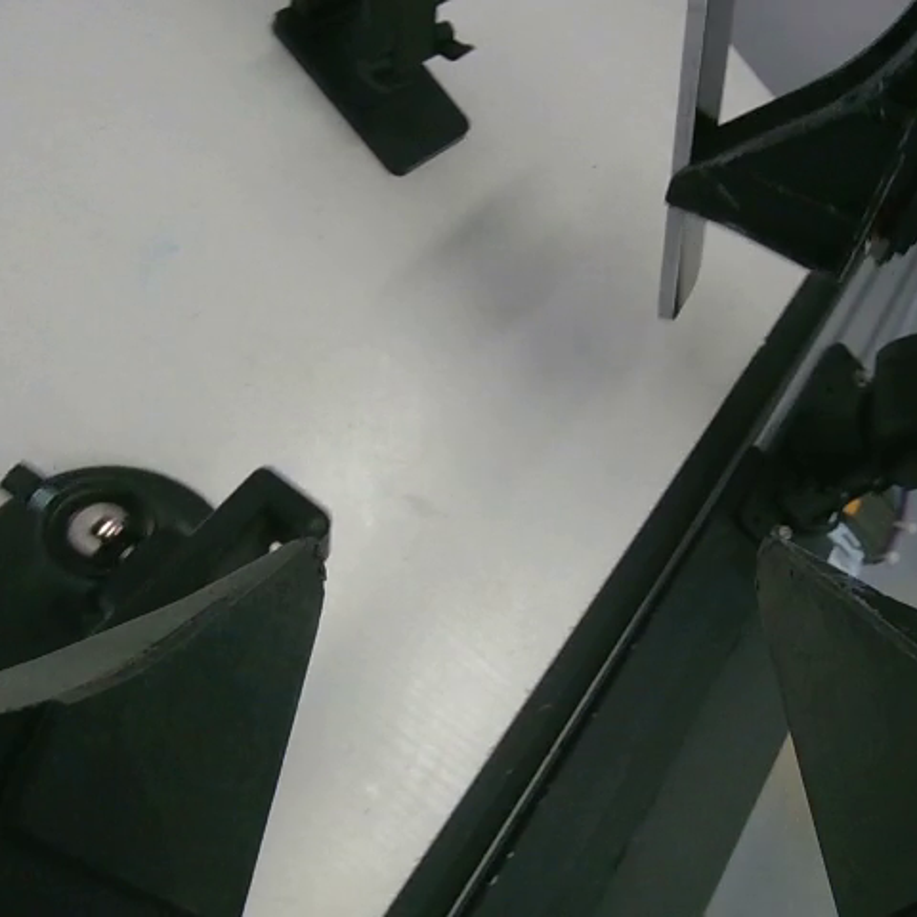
Prompt: The held phone seen at <694, 172> left of the gripper?
Response: No.

Prompt: What is the Euclidean distance from the gripper fingertips to the stand seen at <375, 79>?
Response: Approximately 36.1 cm.

Prompt: Is the held phone seen at <694, 172> beyond where the jaws end up after a 9 cm advance along their pointing direction?
Response: Yes.

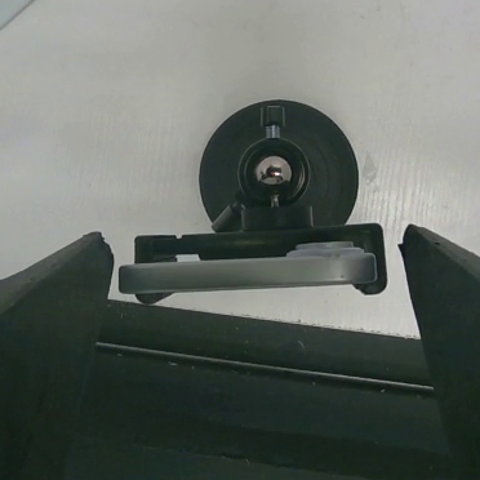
Prompt: What is the Euclidean distance from the gripper fingertips to the grey phone-like slab?
Response: Approximately 1.2 cm.

Prompt: Is the round-based black holder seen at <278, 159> beyond where the jaws end up after a 2 cm advance along their pointing direction?
Response: Yes.

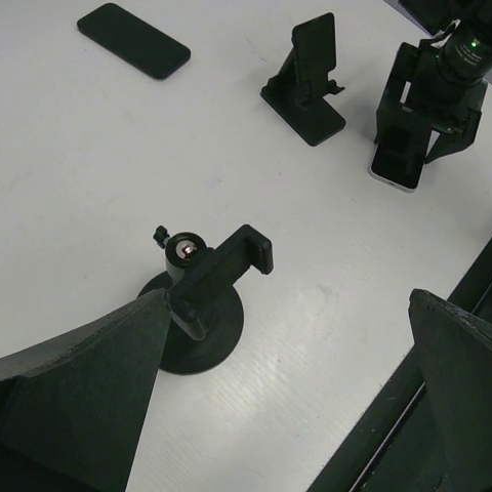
Prompt: What is the Euclidean distance from the gripper fingertips to the round-based clamp holder seen at <204, 308>?
Response: Approximately 11.7 cm.

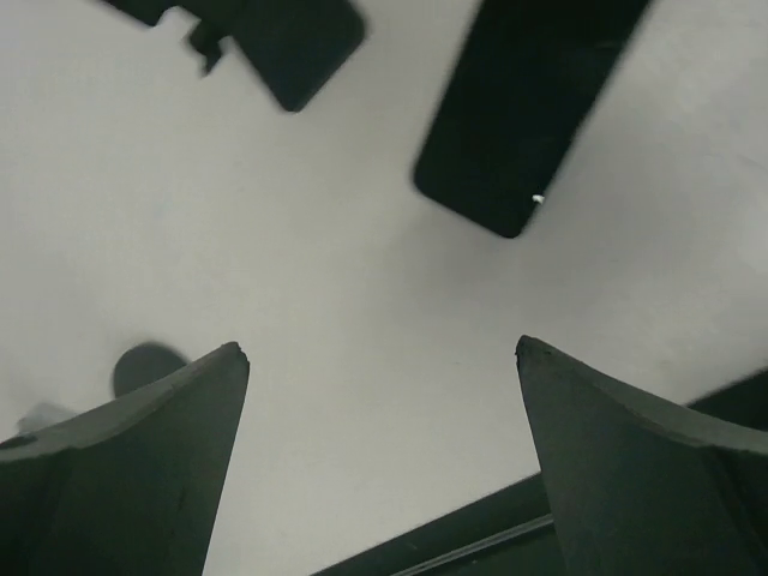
Prompt: What is the Euclidean distance from the gripper fingertips to the phone?
Response: Approximately 14.3 cm.

